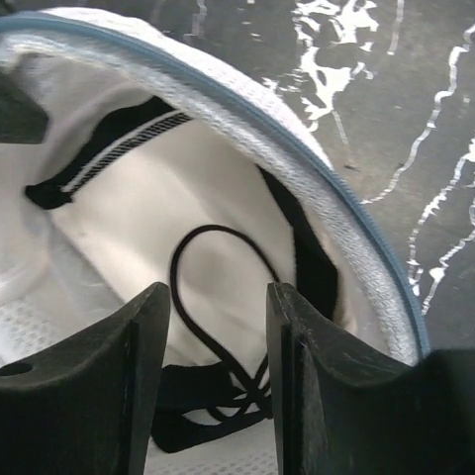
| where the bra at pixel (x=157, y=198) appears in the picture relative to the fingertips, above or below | above |
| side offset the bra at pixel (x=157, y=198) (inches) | left 1 |
